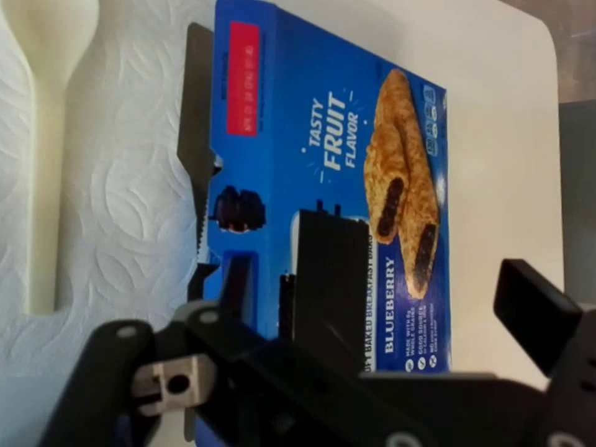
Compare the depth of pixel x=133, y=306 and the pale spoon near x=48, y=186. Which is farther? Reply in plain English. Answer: Pixel x=133, y=306, by depth.
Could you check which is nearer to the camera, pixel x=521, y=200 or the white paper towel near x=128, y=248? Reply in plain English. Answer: Looks like the white paper towel near x=128, y=248.
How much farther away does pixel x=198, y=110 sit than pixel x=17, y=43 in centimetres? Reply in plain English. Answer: By about 5.4 centimeters.
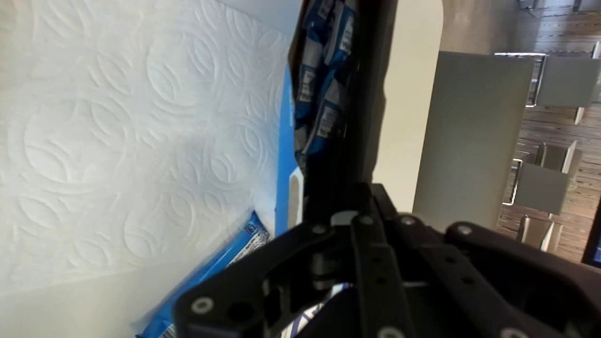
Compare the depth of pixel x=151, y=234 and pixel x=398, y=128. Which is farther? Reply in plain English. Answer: Pixel x=398, y=128, by depth.
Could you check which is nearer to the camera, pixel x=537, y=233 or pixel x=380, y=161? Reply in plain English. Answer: Looks like pixel x=380, y=161.
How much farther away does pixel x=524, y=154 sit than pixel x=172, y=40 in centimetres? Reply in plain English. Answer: By about 498.3 centimeters.
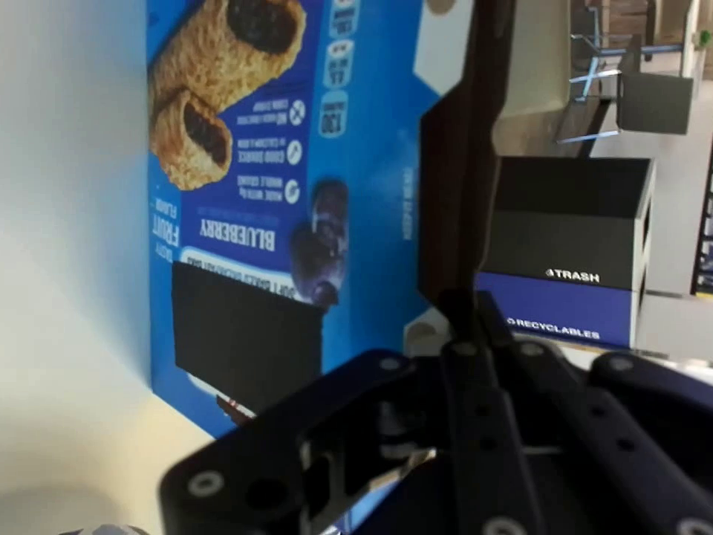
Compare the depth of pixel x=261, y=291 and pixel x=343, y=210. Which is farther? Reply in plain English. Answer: Pixel x=261, y=291, by depth.
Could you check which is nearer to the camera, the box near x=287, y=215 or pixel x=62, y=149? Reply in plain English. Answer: Looks like the box near x=287, y=215.
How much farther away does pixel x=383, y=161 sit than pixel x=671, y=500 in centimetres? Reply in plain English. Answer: By about 7.4 centimeters.
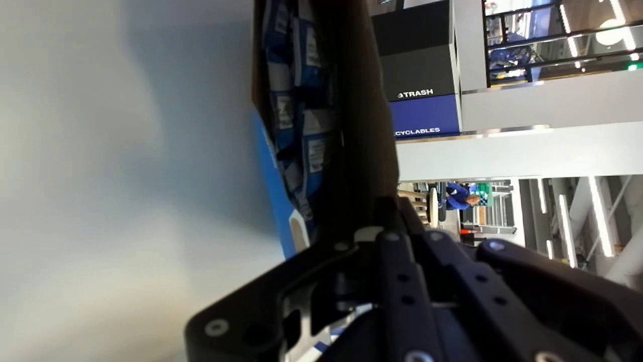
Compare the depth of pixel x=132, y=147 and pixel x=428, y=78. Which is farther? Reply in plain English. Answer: Pixel x=428, y=78, by depth.
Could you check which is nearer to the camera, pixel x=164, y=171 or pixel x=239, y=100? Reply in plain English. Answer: Looks like pixel x=164, y=171.
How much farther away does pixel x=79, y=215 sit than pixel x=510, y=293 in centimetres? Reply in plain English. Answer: By about 5.4 centimeters.
